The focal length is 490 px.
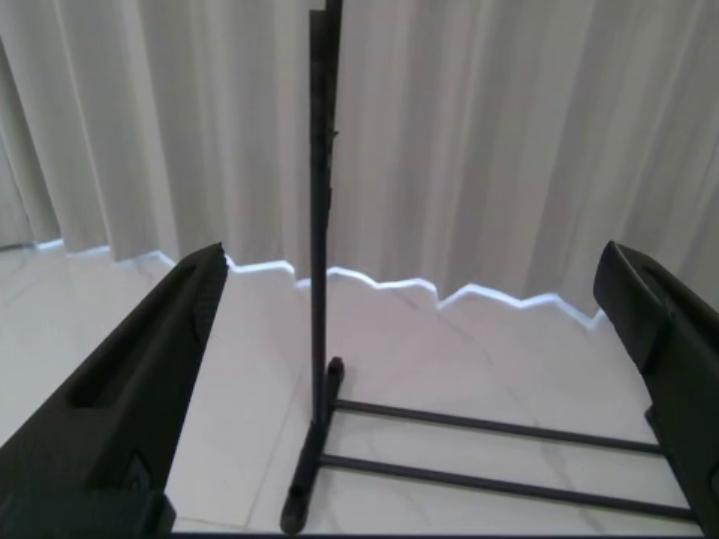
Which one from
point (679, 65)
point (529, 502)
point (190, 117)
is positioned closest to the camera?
point (529, 502)

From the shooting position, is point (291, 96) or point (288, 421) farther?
point (291, 96)

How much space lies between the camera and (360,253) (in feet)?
4.731

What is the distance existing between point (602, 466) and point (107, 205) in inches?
54.52

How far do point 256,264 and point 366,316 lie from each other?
0.395m

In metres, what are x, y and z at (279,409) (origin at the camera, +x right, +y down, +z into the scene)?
(-0.167, 0.294, 1.023)

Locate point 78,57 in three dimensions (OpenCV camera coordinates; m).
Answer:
(-0.688, -0.520, 1.205)

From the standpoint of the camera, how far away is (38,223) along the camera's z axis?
1.446 meters

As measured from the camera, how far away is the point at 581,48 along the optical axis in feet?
3.561

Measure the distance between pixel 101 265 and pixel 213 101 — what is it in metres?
0.579

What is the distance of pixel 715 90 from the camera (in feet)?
3.518

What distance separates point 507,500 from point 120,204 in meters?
1.239

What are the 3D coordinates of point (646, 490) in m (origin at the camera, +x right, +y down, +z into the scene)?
(0.534, 0.412, 0.882)

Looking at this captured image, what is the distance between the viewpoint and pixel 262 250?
1.464m

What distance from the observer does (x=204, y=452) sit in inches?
36.32

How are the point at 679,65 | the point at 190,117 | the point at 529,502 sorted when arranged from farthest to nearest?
the point at 190,117 → the point at 679,65 → the point at 529,502

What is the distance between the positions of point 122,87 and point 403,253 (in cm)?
86.0

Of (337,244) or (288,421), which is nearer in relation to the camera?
(288,421)

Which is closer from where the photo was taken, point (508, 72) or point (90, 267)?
point (508, 72)

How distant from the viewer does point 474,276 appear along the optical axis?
4.656 ft

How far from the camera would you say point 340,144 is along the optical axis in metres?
1.272

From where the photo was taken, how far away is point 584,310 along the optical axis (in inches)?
53.49

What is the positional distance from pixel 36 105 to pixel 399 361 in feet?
3.735
